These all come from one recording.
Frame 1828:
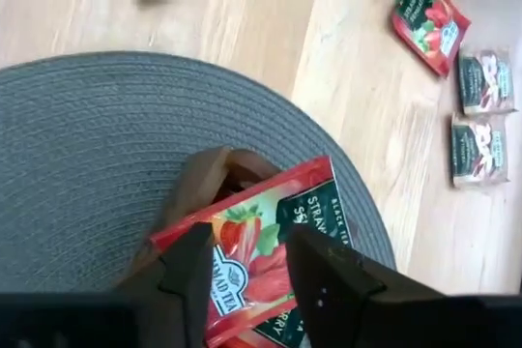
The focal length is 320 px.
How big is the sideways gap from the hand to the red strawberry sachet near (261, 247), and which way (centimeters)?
Right 0.6 cm.
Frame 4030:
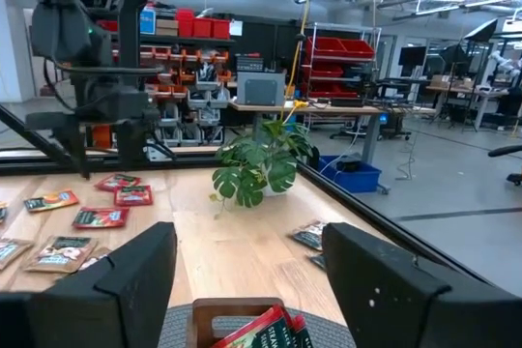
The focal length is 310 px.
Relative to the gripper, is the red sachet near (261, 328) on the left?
Nope.
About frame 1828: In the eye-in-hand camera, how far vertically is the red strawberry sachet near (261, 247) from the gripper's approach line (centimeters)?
Down 1.5 cm.
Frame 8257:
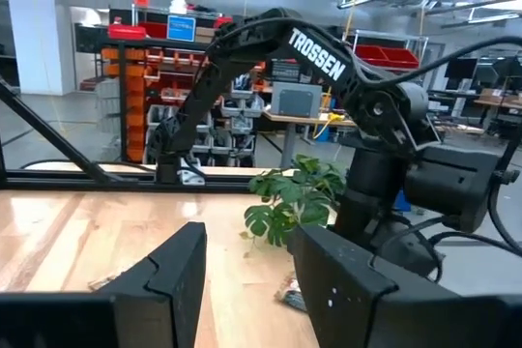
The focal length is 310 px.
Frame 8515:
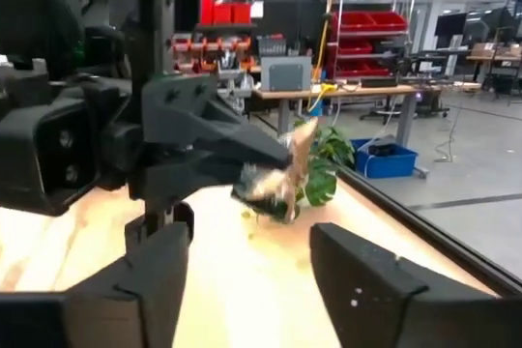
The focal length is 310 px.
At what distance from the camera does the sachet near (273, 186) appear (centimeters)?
Approximately 15.5 cm.
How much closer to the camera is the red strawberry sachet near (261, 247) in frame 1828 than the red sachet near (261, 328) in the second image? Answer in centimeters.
9.5 cm.
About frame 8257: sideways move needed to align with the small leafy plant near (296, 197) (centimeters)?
Right 11.6 cm.
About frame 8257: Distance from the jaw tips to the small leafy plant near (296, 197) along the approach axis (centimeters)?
Approximately 37.5 cm.
